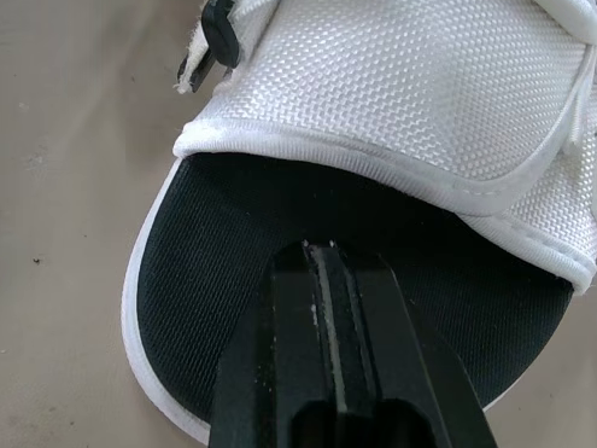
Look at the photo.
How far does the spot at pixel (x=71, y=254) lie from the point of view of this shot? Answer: 3.9 in
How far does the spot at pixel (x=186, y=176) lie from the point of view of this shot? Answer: 3.7 in
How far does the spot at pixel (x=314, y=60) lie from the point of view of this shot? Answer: 3.2 in
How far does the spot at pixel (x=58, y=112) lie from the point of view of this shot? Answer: 4.4 in
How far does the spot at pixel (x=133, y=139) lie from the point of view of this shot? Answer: 4.5 in
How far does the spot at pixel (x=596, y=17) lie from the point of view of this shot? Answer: 3.8 in
